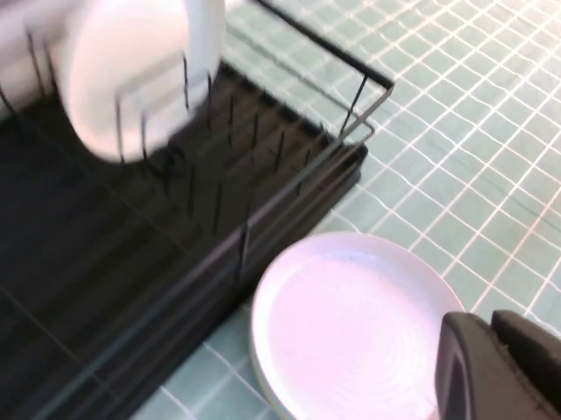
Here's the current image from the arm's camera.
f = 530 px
[request] Distance of point (293, 143) from camera < 40 inches?
[A] No [B] Yes
[reply] [B] Yes
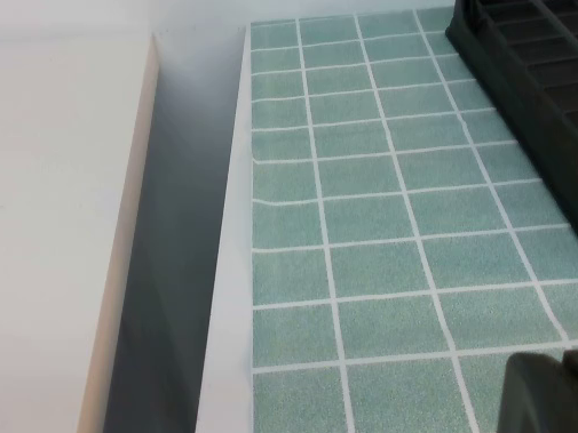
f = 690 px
[request] Distance of point (401, 249) from camera < 8 inches?
[A] Yes [B] No
[reply] [B] No
